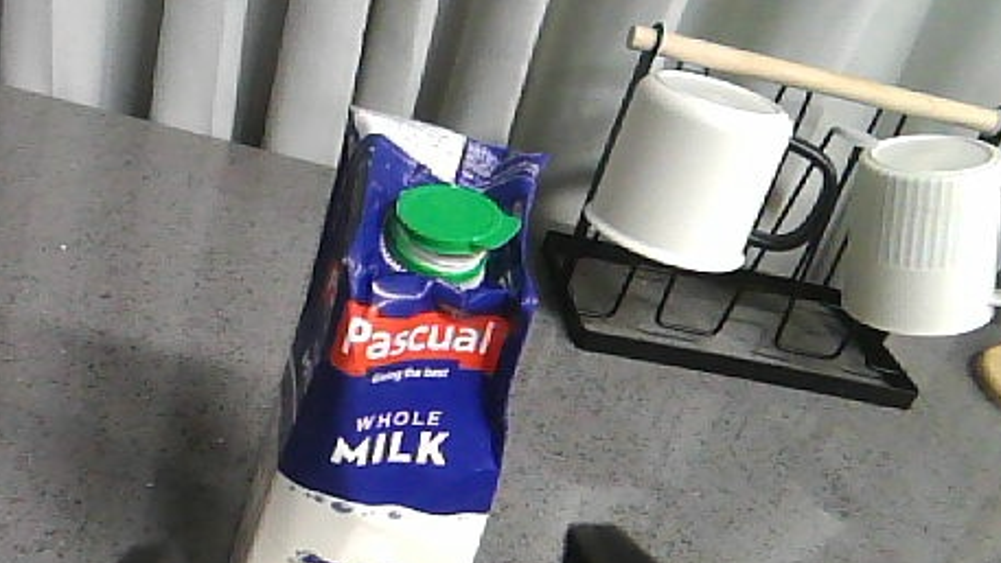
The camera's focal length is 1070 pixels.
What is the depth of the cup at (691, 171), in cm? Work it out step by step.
Real size ≈ 13.0 cm
Edges: (616, 140), (825, 226)
Size in pixels = √((825 - 616)² + (226 - 140)²) = 226 px
Distance from the camera = focal length × real size / size in pixels = 1070 × 13.0 / 226 = 61.5 cm
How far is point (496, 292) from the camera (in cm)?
29.8
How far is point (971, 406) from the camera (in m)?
0.71
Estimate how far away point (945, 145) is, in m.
0.63
